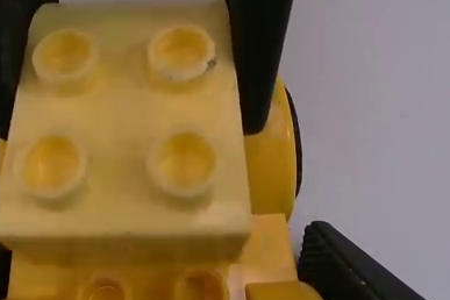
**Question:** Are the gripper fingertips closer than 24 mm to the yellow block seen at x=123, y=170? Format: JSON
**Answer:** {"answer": false}

